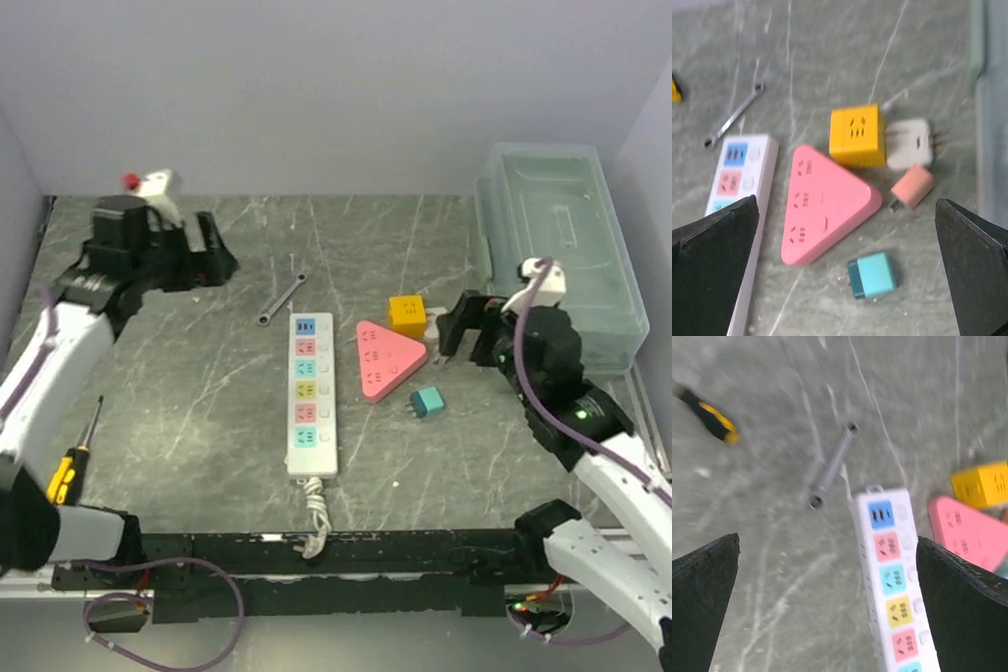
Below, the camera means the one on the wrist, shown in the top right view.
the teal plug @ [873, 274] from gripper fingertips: 20 centimeters
